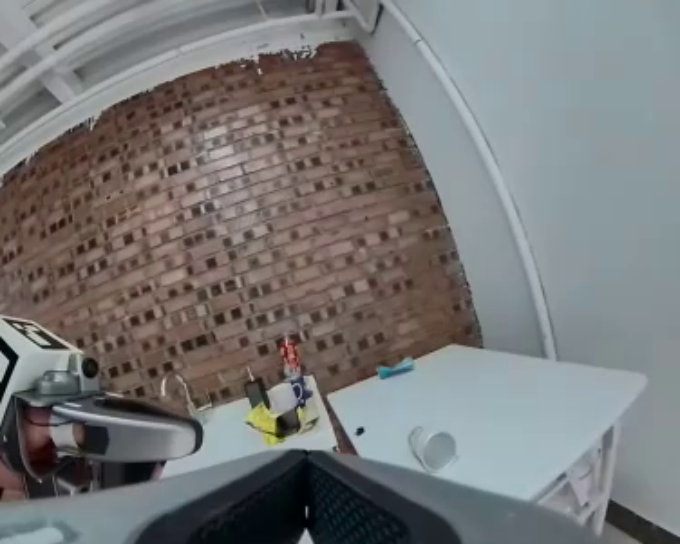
Q: distance camera pixel (147, 257)
A rough figure will do.
A: 1.04 metres.
Q: Note to self: check how much farther pixel (415, 140) is from the camera than pixel (286, 378). A rough figure will do.
A: 0.38 metres.
Q: Find the distance between pixel (501, 432) and the camera. A rough figure will do.
A: 0.46 metres.
Q: Could you estimate how far pixel (122, 353) is from the camera? A rough figure will do.
A: 0.95 metres.
Q: Tell me how far into the scene pixel (270, 250) sits, measured from the camera. A rough figure will do.
A: 1.15 metres.
Q: Quick one: depth of pixel (368, 266)? A rough figure will do.
A: 1.22 metres.
